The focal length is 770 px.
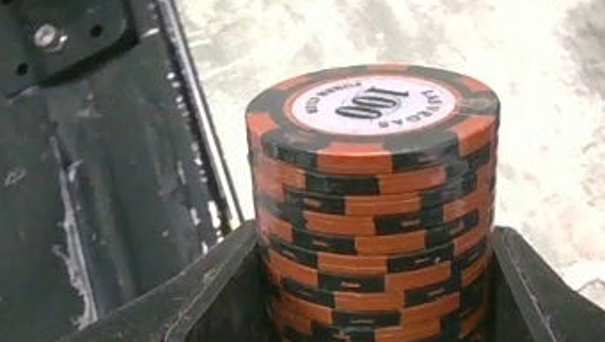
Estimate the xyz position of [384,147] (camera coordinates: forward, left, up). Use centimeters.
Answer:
(10.6, -1.1, 0.3)

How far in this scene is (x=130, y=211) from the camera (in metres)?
0.341

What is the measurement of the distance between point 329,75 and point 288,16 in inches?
8.21

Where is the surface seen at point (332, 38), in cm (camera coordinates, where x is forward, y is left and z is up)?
(32.7, -1.4, 5.7)

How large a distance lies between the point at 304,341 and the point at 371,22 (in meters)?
0.219

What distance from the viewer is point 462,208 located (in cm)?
11.2

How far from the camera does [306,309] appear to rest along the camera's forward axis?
12.0 cm

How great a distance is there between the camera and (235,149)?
0.331m

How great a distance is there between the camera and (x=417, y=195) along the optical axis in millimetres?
107

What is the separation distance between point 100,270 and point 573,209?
0.639 feet

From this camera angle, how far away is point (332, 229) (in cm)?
11.1

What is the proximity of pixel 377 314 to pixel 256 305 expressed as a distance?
0.074 feet

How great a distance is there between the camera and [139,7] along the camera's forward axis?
36.3 cm

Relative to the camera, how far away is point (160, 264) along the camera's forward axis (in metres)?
0.329

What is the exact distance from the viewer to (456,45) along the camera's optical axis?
0.999 feet

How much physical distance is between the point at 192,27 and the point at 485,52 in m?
0.135

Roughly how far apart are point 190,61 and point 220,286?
0.821 ft

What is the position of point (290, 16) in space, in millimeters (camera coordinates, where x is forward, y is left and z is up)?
(337, 5, 67)
